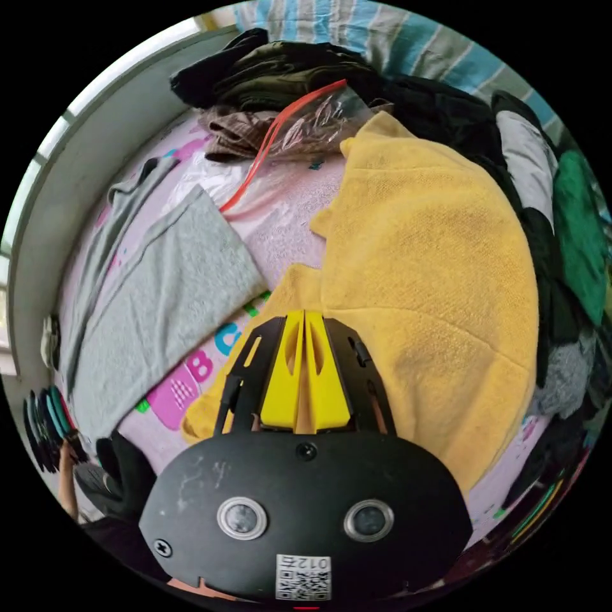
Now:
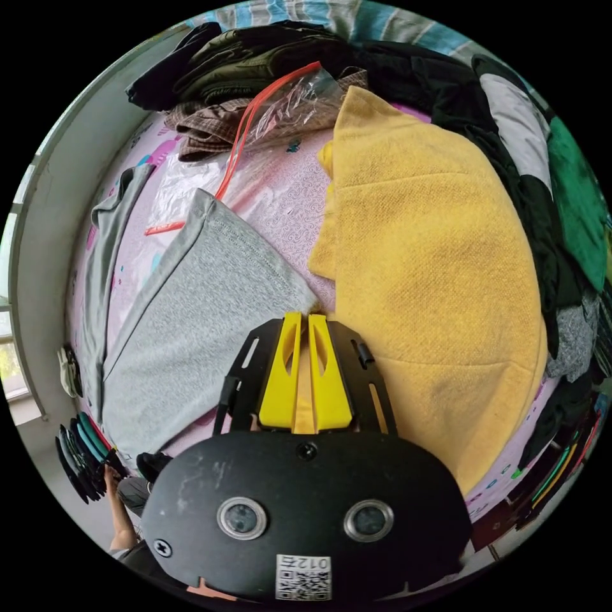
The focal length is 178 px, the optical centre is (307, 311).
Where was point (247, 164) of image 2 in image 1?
[269, 173]
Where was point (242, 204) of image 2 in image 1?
[257, 210]
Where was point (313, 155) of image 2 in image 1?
[333, 176]
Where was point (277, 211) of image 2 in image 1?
[291, 222]
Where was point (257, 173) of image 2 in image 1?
[277, 183]
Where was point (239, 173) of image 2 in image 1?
[260, 180]
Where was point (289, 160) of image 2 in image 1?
[310, 176]
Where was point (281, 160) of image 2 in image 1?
[302, 175]
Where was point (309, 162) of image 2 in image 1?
[329, 181]
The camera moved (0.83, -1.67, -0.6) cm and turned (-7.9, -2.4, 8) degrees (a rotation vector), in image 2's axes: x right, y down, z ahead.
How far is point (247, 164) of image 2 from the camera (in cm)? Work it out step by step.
Same point in image 1: (269, 173)
Lens distortion: too large to triangulate
Estimated depth ≈ 22.8 cm
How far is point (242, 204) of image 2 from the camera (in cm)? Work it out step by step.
Same point in image 1: (257, 210)
Lens distortion: too large to triangulate
Estimated depth ≈ 23.3 cm
